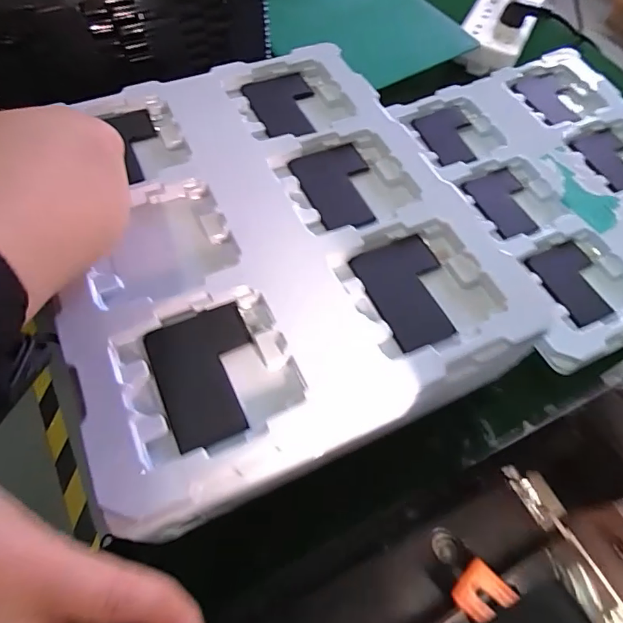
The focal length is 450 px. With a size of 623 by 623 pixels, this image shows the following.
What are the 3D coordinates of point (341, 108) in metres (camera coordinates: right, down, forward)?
(0.025, -0.168, 0.370)

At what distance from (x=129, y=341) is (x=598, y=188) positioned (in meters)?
0.46

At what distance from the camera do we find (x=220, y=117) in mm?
352

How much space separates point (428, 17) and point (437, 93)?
14.9 cm

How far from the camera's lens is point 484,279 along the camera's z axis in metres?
0.29

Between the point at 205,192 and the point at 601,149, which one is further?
the point at 601,149

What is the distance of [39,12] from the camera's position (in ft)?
1.15

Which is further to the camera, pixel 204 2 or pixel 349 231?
pixel 204 2

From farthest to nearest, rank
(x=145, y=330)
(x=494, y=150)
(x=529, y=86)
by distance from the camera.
(x=529, y=86), (x=494, y=150), (x=145, y=330)

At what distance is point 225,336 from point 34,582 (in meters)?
0.16

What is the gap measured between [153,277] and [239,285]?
0.186 feet

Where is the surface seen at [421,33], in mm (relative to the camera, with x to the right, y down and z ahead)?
(141, -358, 574)

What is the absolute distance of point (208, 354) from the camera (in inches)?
10.28

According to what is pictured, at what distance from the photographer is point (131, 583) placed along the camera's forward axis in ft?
0.43

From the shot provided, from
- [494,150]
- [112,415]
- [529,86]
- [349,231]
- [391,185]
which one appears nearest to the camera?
[112,415]

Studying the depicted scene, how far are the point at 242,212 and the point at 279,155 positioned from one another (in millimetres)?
65

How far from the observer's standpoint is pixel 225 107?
14.15 inches

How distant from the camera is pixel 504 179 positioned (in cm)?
45.1

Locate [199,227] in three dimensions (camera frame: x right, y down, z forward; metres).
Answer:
(-0.077, -0.058, 0.307)

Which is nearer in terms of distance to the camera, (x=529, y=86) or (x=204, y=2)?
(x=204, y=2)

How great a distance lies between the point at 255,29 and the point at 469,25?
0.30 meters

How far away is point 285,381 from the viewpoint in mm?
258

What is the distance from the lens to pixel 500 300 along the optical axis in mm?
285
